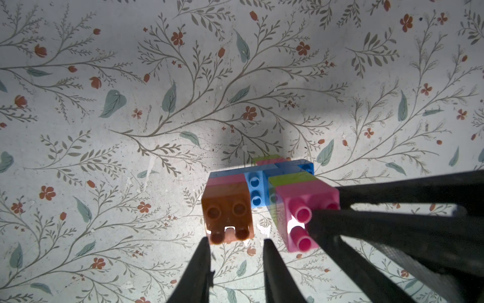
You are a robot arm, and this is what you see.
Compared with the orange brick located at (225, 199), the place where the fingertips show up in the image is lower.
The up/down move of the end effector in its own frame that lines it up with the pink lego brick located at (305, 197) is 2.5 centimeters up.
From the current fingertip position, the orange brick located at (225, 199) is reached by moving 1.0 centimeters to the left, 1.5 centimeters up and 2.0 centimeters forward.
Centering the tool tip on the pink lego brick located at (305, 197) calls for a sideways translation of 3.5 centimeters to the right.
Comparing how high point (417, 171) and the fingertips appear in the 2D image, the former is higher.
